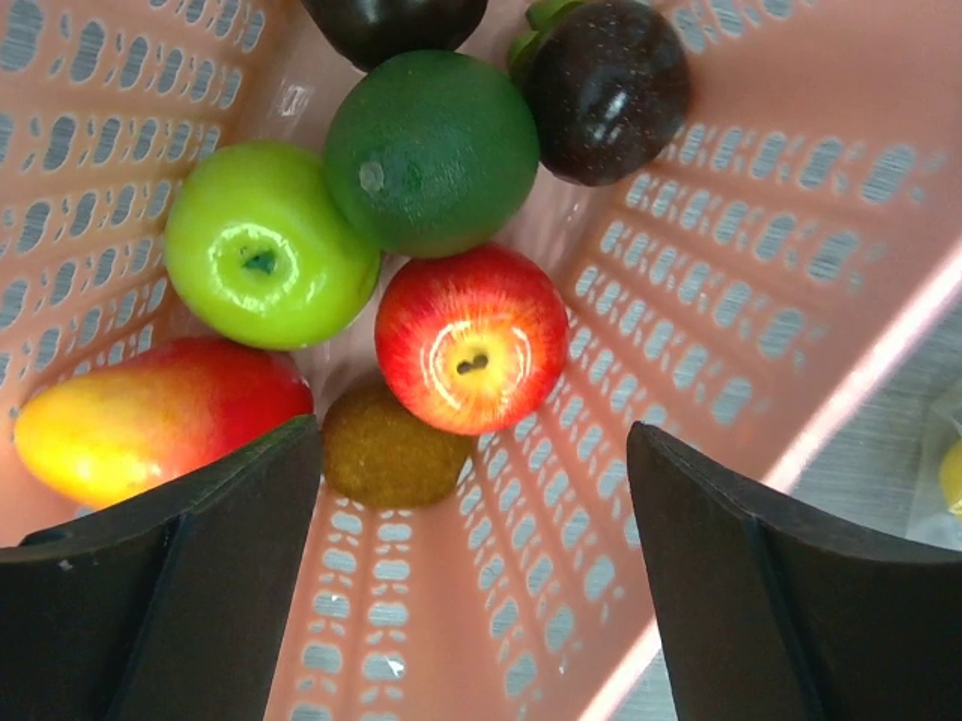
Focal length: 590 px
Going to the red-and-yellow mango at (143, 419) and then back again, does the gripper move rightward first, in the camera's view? No
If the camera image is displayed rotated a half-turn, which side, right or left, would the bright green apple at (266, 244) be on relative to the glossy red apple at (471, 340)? Right
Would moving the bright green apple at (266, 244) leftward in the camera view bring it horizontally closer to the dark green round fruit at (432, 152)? No
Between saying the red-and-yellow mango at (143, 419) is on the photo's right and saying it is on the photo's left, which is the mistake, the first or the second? The first
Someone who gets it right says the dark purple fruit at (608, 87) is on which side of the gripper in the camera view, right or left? Right
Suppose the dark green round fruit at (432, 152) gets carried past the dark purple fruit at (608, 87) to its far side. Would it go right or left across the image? Right
